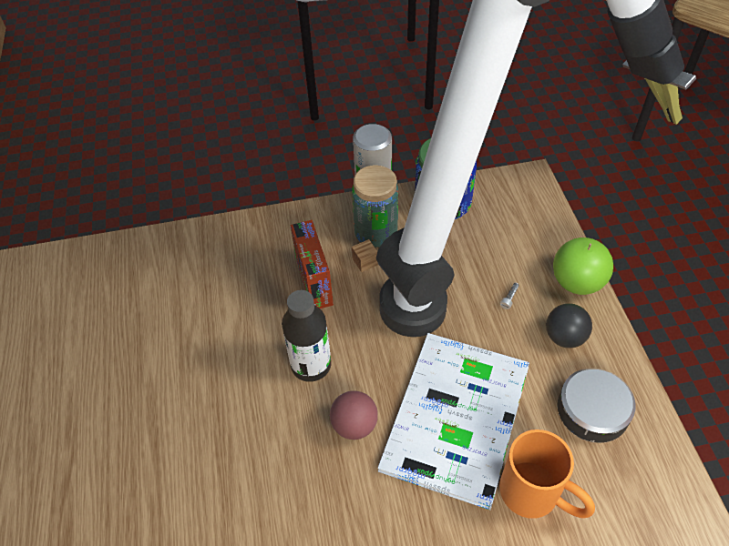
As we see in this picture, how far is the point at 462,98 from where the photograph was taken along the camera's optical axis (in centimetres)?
69.8

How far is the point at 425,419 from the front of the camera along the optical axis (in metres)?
0.861

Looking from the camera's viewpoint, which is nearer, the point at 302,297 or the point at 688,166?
the point at 302,297

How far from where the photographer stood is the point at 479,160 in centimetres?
223.6

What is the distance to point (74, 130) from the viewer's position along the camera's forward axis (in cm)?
237.3

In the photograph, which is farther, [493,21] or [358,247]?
[358,247]

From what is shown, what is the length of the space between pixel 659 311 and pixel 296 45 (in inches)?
61.51

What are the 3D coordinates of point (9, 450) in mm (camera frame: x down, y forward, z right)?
(213, 862, -424)

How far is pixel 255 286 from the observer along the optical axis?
39.42 inches

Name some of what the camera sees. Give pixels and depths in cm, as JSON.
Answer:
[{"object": "mug", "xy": [541, 470], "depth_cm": 82.5}, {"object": "bolt", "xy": [507, 300], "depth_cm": 95.6}, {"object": "box", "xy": [312, 263], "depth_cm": 92.4}, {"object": "can", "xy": [596, 405], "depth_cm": 83.9}]

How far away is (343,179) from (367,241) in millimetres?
1219

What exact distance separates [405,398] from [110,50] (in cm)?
223.1

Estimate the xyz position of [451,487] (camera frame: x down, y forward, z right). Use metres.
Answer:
(0.241, 0.810, 0.098)

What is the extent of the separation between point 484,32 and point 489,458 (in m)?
0.468

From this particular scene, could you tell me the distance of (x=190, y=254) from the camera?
1039 millimetres

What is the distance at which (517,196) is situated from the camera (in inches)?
42.95

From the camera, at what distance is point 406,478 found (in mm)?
818

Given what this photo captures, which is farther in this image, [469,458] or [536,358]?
[536,358]
